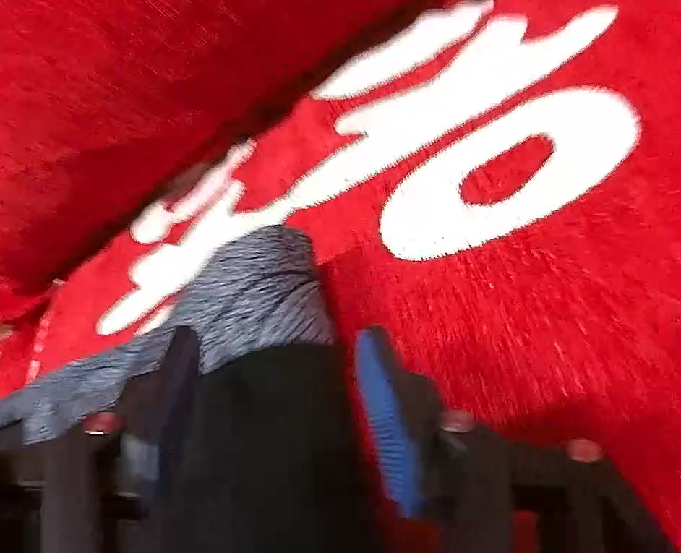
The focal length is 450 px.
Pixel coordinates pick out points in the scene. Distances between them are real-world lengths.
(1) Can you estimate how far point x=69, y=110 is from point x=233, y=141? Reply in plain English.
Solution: I'd say 0.121 m.
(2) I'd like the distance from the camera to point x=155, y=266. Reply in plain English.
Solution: Approximately 0.300 m.
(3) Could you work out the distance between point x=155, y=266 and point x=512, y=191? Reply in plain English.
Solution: ~0.244 m
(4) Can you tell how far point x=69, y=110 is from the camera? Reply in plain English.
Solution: Roughly 0.242 m.
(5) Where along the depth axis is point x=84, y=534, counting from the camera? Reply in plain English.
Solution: Its depth is about 0.047 m.
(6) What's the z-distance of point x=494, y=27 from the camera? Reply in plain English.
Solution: 0.208 m.
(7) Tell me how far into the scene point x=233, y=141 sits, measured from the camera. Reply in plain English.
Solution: 0.304 m or so.
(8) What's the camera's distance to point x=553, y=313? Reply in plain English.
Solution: It's about 0.139 m away.
